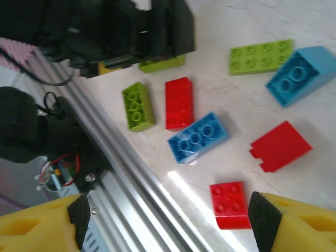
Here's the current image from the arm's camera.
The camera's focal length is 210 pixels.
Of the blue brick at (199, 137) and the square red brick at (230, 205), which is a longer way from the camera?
Between the blue brick at (199, 137) and the square red brick at (230, 205), the more distant from the lens is the blue brick.
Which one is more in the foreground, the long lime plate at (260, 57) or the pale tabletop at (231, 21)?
Looking at the long lime plate at (260, 57) and the pale tabletop at (231, 21), the camera sits closer to the long lime plate.
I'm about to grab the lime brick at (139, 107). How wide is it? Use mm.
Edge to edge, the lime brick at (139, 107) spans 37 mm.
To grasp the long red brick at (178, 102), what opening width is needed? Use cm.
Edge to edge, the long red brick at (178, 102) spans 3.5 cm.
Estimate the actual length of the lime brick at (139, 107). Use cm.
Lengthwise, the lime brick at (139, 107) comes in at around 6.7 cm.
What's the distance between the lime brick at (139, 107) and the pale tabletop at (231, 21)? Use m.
In the real scene, the lime brick at (139, 107) and the pale tabletop at (231, 21) are separated by 0.161 m, point to point.
